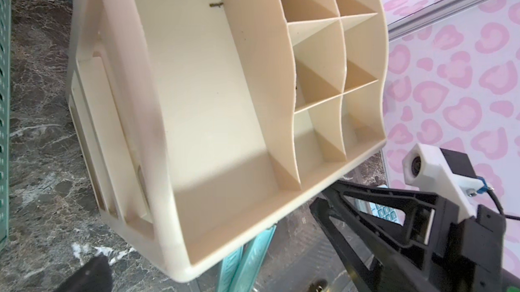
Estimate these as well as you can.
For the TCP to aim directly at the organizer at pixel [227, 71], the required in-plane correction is 12 millimetres left and 25 millimetres up.
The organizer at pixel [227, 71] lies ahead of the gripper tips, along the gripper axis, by 122 millimetres.
